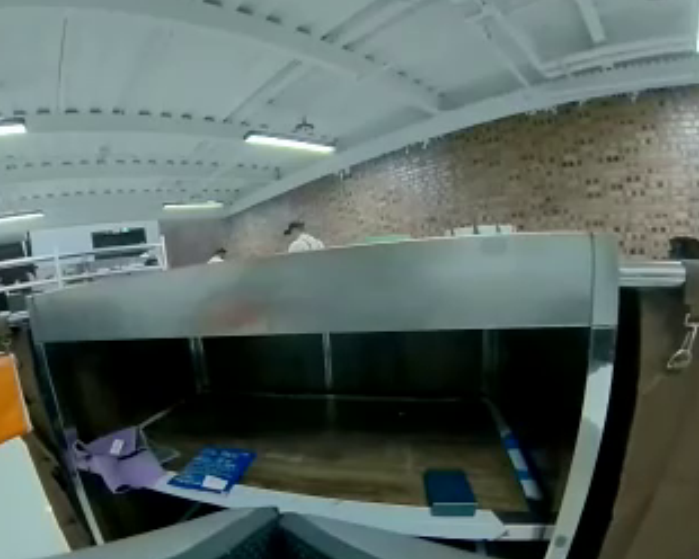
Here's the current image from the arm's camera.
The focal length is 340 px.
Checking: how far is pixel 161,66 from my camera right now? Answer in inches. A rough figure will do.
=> I'd estimate 93 in.
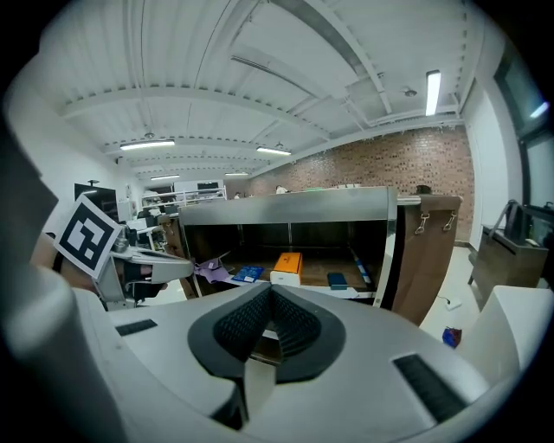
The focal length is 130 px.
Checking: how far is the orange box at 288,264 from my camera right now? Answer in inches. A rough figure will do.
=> I'd estimate 17 in.
